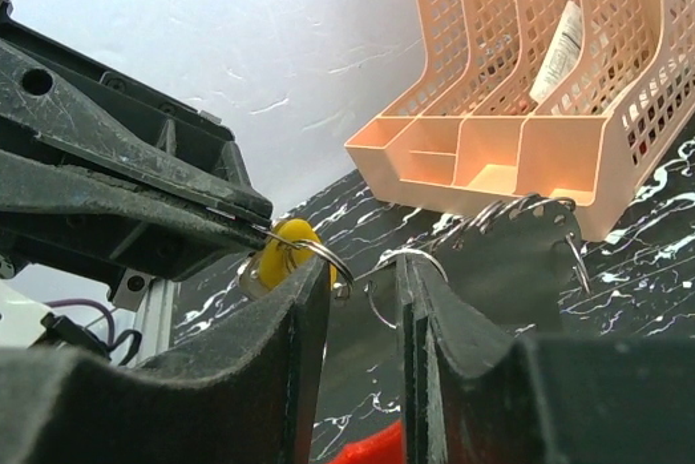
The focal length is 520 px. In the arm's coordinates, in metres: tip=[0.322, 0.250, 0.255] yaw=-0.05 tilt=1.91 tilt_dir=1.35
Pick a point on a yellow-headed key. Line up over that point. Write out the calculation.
Yellow-headed key: at (283, 250)
Spot straight below the gripper: below the image
Error right in the image: about -0.015 m
Error up in the image: about -0.009 m (measured in the arm's xy plane; from this camera angle, the point appears above the landing spot)
Image right, in the arm's axes = (cos(yaw), sin(yaw)) = (cos(-0.05), sin(-0.05)) = (0.999, -0.050)
Image up, in the arm's axes = (-sin(yaw), cos(yaw)) = (0.050, 0.999)
Move = error right * image right + error up * image up = -0.015 * (0.999, -0.050) + (-0.009) * (0.050, 0.999) = (-0.015, -0.008) m
Target = tip + move = (0.322, 0.250) + (-0.015, -0.008) = (0.307, 0.242) m
Length of the move = sqrt((-0.015)^2 + (-0.008)^2) = 0.017 m
Lined up to begin with (within 0.02 m)? 0.017 < 0.02, so yes
